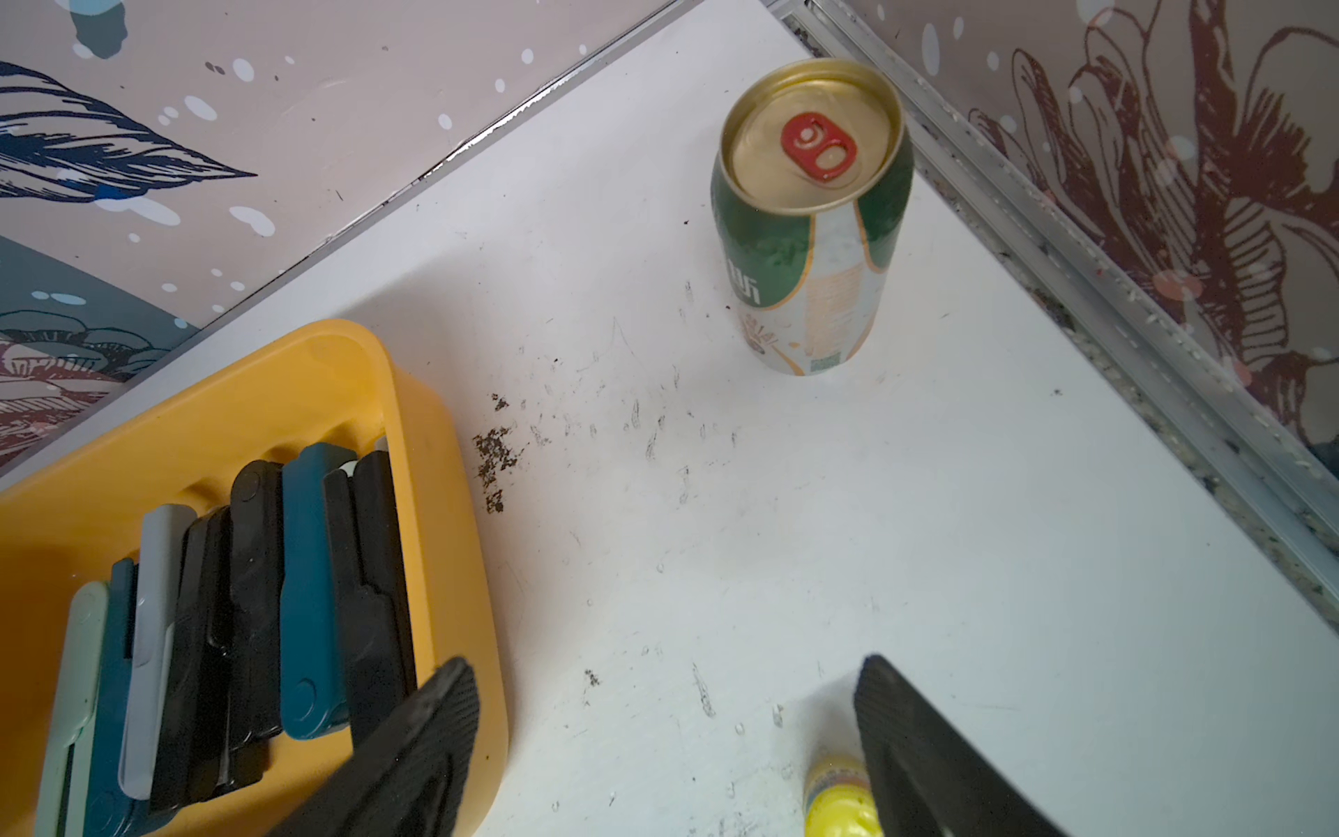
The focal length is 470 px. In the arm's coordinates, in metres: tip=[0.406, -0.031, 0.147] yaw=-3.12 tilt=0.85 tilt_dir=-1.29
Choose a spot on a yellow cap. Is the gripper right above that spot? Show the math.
Yellow cap: at (842, 803)
Spot straight below the gripper: (750, 634)
Gap right in the picture ≈ 0.033 m
Gap up in the picture ≈ -0.048 m
Picture right, in the arm's axes = (cos(yaw), sin(yaw)) = (cos(-3.12), sin(-3.12)) = (-1.000, -0.022)
Picture up, in the arm's axes = (-sin(yaw), cos(yaw)) = (0.022, -1.000)
Move = gap right × picture right + gap up × picture up = 0.033 × (-1.000, -0.022) + (-0.048) × (0.022, -1.000) = (-0.034, 0.047) m
Target = tip + move = (0.406, -0.031) + (-0.034, 0.047) = (0.372, 0.016) m
Distance to move = √((-0.034)² + 0.047²) = 0.058 m
Lined up (within 0.02 m)? 0.058 ≥ 0.02, so no
